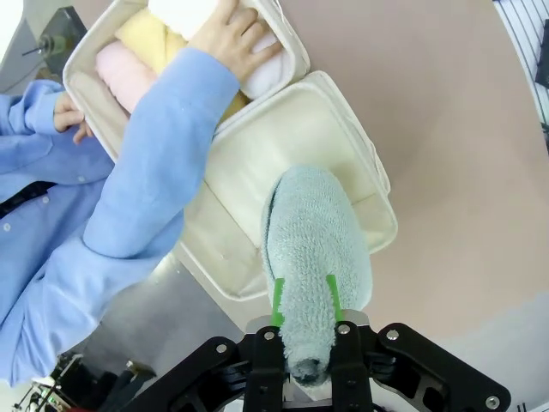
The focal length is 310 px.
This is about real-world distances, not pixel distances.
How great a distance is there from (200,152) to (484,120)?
415mm

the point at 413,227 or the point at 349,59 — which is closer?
the point at 349,59

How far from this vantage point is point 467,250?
1.618 ft

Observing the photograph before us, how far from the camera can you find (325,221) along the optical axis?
0.589ft

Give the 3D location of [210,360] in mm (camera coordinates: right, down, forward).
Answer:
(-21, 51, 96)

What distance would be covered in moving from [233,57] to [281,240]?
0.24 meters

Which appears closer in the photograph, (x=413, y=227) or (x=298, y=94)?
(x=298, y=94)

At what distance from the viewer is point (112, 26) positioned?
0.33m

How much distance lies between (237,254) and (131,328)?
2.55 metres

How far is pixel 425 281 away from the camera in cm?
54.3

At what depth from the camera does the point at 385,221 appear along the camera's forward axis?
395 millimetres

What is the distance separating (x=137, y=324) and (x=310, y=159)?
8.441ft

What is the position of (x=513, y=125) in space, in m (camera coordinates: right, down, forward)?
(0.381, -0.134, 0.376)

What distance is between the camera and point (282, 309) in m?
0.12

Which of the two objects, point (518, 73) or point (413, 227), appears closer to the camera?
point (518, 73)

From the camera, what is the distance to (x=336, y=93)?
1.369ft

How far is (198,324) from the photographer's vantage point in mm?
2205
